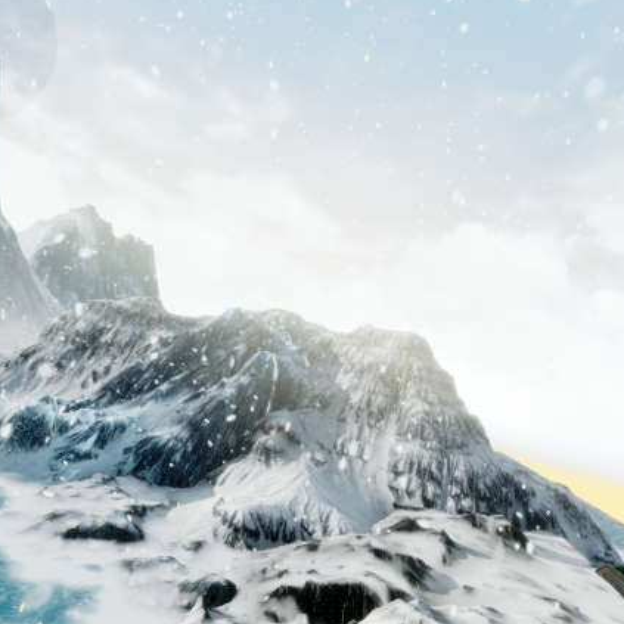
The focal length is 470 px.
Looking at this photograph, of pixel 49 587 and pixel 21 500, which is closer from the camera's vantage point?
pixel 49 587

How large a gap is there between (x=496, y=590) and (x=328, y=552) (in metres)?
2.66

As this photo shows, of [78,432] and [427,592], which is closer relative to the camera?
[427,592]

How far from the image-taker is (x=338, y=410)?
15532mm

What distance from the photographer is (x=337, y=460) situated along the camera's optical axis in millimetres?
13709

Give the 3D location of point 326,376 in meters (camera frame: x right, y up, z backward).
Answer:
(0.49, -2.22, -17.34)

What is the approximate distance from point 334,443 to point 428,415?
2.96 metres

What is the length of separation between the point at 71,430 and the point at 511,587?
10.2 meters

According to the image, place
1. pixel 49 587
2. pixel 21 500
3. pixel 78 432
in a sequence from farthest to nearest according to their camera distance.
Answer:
pixel 78 432 > pixel 21 500 > pixel 49 587

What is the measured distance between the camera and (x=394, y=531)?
33.9 ft

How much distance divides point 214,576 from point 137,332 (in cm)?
1467

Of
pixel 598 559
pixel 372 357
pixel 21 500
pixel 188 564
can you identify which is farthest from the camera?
pixel 372 357

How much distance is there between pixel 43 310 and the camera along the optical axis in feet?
141

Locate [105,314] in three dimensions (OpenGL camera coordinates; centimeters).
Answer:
(-936, -6, -2115)

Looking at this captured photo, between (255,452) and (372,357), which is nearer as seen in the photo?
(255,452)

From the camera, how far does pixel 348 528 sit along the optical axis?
1067 cm

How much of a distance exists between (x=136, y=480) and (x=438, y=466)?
7784mm

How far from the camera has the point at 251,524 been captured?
9931mm

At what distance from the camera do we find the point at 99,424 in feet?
40.5

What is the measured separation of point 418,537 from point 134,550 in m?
5.21

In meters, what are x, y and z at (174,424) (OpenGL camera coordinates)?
(-3.91, -3.09, -13.72)

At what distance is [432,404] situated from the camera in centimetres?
1529

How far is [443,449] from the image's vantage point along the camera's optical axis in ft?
46.3
